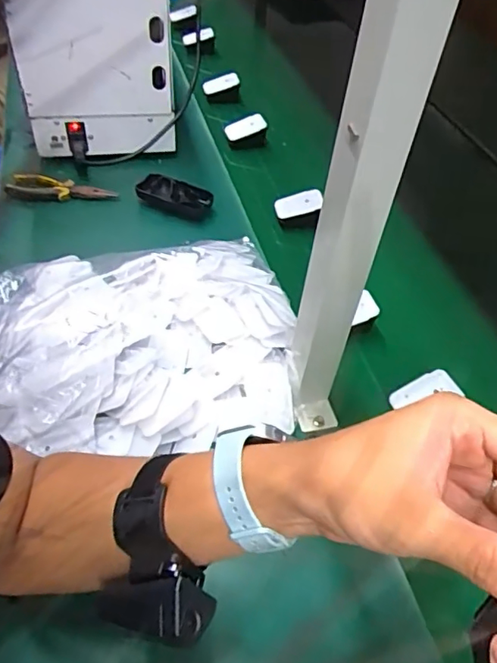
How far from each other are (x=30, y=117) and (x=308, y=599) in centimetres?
75.0

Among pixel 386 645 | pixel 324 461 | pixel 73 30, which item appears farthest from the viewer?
pixel 73 30

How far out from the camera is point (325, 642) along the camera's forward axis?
0.420m

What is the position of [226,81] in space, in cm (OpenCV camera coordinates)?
(-4.2, -48.2, 102.3)

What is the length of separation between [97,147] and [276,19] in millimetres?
1326

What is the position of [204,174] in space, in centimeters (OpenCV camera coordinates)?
(-6.8, -24.3, 82.7)

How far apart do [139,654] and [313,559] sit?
0.155m

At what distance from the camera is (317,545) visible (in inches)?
18.15

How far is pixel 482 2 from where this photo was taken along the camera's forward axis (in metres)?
1.759

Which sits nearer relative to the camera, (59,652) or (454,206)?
(59,652)

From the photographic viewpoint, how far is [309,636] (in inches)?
16.70

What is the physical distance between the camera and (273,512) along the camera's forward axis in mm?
286

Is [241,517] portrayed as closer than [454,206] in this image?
Yes

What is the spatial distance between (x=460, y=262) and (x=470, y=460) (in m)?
0.765

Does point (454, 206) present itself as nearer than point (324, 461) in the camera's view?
No

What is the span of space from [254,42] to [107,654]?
128.2 centimetres

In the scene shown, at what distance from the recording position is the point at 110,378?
20.77 inches

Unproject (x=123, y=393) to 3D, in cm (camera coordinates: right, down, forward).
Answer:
(-12.5, 6.2, 53.8)

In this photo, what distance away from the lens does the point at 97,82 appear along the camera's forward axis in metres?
0.790

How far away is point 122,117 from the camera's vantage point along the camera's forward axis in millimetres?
811

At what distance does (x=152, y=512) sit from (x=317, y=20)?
6.169 ft

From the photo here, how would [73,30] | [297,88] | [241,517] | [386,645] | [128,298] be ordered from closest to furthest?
[241,517]
[386,645]
[128,298]
[73,30]
[297,88]

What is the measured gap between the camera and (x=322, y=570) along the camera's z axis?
451mm
